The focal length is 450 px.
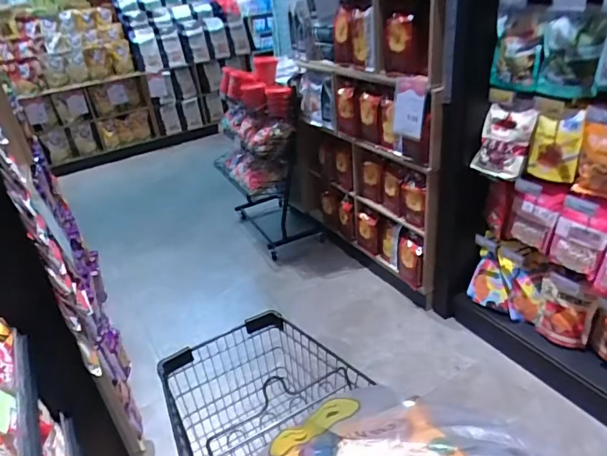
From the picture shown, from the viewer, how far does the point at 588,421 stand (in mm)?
1560

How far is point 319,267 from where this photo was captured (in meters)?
2.666

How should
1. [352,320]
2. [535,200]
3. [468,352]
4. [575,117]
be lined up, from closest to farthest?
[575,117]
[535,200]
[468,352]
[352,320]

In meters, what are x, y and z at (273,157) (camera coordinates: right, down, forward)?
(-0.164, -0.389, 2.502)

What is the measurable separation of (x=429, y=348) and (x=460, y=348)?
0.132 meters

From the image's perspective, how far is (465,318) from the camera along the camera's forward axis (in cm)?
207.4

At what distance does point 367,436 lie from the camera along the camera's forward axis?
660mm

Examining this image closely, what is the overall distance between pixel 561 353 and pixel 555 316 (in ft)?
0.440

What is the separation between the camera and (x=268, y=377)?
124.9 cm

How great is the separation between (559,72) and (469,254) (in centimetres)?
89.9

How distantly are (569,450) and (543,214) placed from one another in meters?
0.798

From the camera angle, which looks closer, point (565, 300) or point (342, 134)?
point (565, 300)

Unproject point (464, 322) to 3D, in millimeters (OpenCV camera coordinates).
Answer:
(738, 431, 2083)

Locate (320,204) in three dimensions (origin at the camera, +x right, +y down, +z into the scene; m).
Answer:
(0.104, -0.145, 2.778)

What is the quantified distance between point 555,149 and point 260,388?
4.006ft

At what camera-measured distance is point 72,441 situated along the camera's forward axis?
115.5 cm

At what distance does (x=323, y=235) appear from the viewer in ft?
9.403

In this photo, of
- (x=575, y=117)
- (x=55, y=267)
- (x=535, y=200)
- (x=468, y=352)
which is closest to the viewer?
(x=55, y=267)

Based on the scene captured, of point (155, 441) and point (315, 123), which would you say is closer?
point (155, 441)

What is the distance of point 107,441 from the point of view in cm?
147.4

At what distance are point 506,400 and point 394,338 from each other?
53.4 cm

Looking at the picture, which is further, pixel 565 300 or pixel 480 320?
pixel 480 320

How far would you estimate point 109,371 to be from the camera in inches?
54.75
